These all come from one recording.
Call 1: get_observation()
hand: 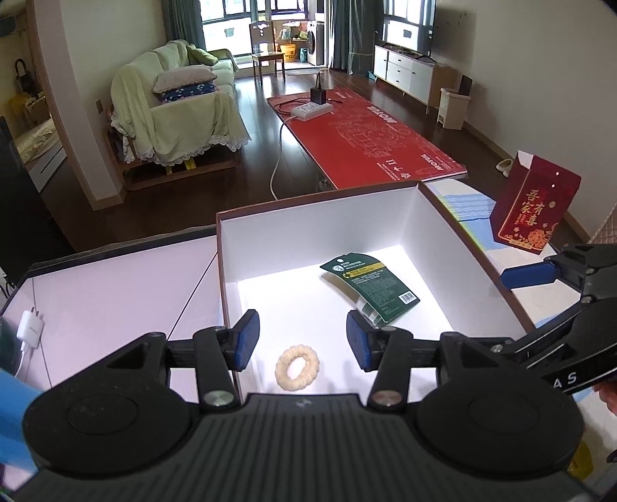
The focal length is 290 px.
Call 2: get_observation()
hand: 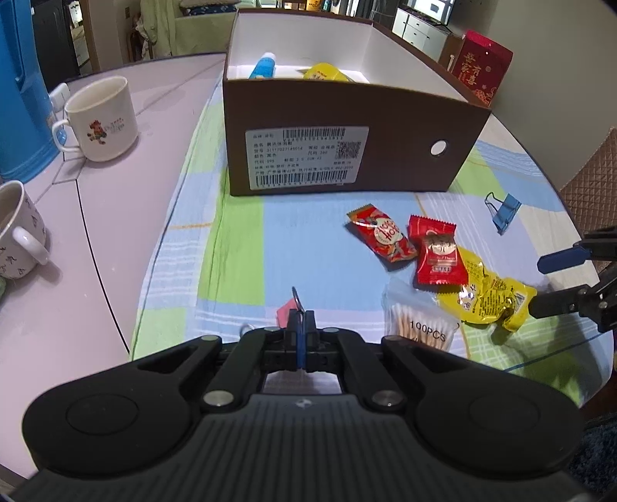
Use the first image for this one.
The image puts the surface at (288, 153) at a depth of 7 feet.
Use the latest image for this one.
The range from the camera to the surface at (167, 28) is 4 feet.
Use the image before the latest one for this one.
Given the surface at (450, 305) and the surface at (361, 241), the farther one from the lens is the surface at (361, 241).
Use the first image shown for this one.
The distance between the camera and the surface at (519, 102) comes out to 6 feet.
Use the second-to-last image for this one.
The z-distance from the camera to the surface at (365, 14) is 10 feet.
